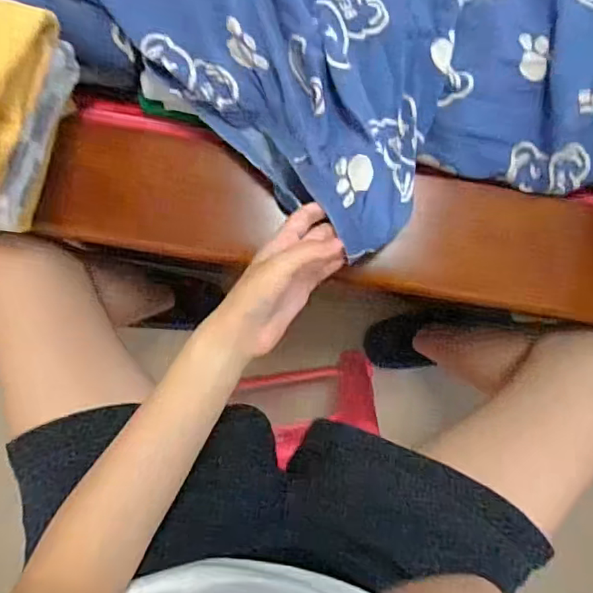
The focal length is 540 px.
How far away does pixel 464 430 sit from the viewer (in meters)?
0.578

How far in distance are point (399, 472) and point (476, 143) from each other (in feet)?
1.066

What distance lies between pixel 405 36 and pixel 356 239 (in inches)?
7.76

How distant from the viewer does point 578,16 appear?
0.491 meters

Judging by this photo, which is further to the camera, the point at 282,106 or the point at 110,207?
the point at 110,207

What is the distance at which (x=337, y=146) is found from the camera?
450 millimetres

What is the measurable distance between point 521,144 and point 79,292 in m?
0.468

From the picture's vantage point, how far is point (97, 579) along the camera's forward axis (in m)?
0.376

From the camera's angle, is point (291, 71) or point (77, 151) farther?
point (77, 151)

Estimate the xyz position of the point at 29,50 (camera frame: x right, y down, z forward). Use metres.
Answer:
(-0.206, -0.193, 0.411)

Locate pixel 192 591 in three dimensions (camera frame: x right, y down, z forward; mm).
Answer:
(-74, 211, 416)

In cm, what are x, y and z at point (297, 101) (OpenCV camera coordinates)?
(0.2, -17.3, 45.5)

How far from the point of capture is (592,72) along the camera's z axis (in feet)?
1.597

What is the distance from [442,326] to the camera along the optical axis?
0.818 metres

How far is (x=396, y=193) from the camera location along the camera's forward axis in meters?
0.465

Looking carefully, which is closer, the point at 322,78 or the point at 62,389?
the point at 322,78

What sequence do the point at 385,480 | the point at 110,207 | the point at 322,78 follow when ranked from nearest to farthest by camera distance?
1. the point at 322,78
2. the point at 385,480
3. the point at 110,207

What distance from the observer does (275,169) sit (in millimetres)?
495

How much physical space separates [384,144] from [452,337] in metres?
0.406

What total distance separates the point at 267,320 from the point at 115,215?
243 mm

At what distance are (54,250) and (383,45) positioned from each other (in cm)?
38.4

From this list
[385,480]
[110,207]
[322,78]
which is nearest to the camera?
[322,78]

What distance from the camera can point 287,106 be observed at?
1.515 ft
